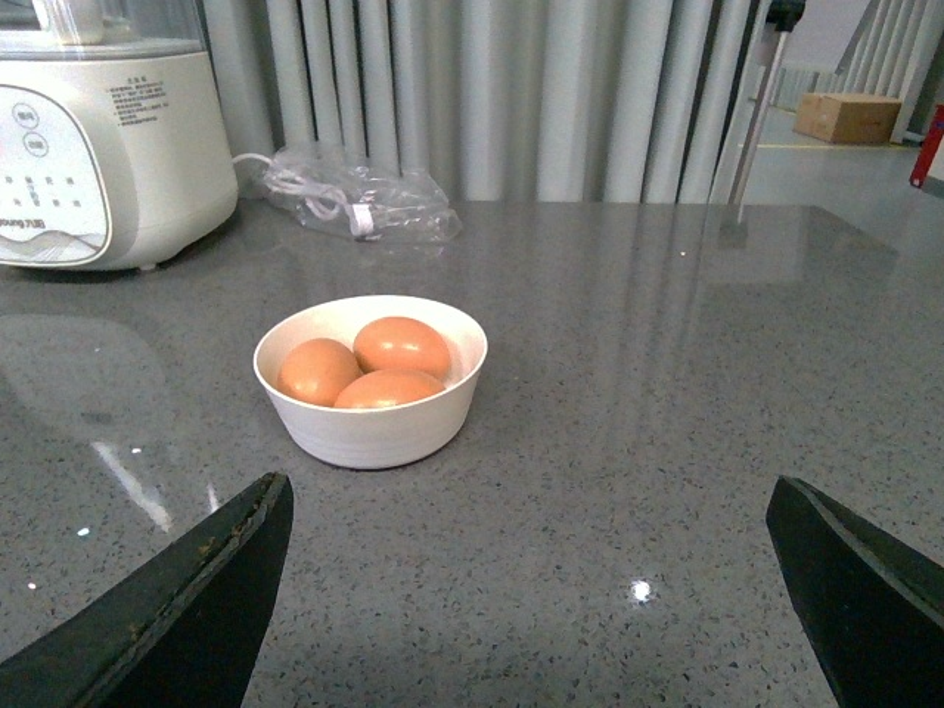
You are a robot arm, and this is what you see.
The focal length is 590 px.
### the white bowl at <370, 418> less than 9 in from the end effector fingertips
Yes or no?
yes

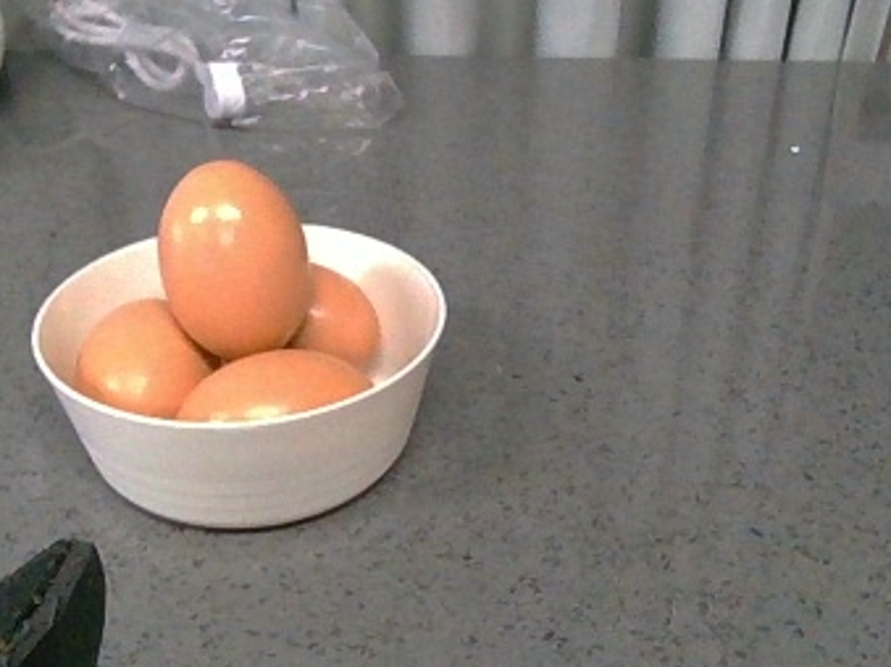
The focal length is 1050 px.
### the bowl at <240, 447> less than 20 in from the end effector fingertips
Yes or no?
yes

